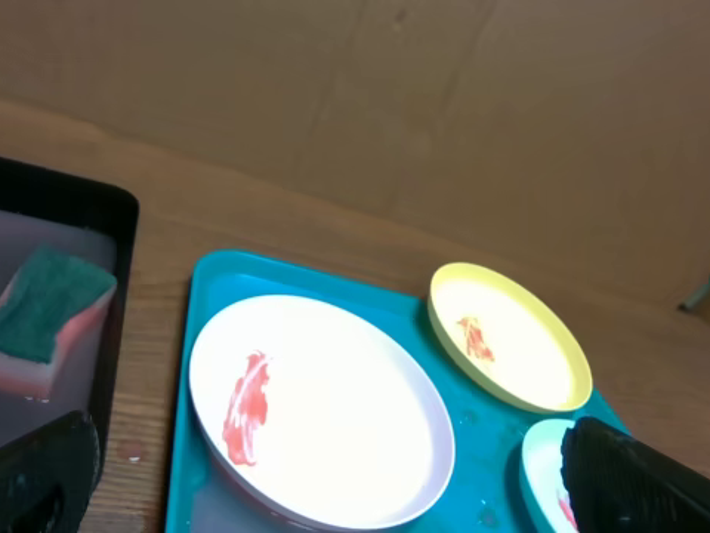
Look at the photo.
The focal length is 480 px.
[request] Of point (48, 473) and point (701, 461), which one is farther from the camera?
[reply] point (701, 461)
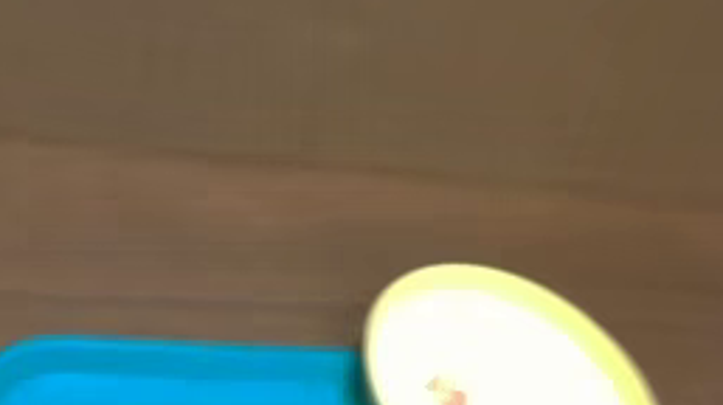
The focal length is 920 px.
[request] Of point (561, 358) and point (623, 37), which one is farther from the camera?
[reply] point (623, 37)
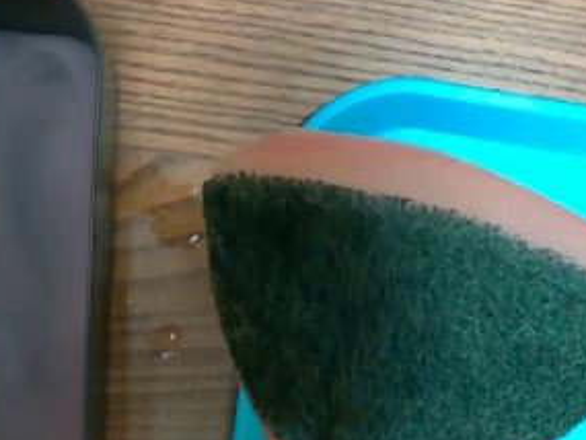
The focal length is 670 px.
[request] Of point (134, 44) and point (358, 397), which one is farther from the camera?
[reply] point (134, 44)
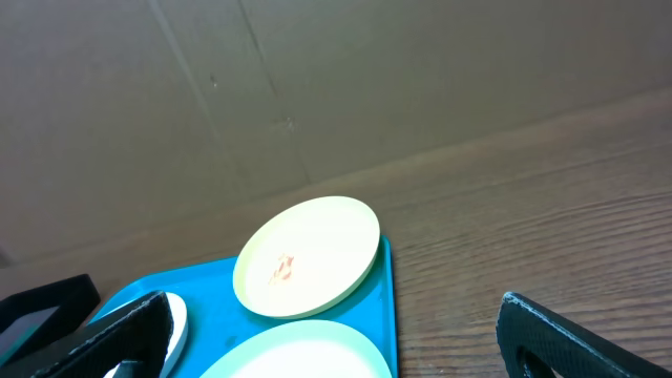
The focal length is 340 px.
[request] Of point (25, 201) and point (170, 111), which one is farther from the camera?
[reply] point (25, 201)
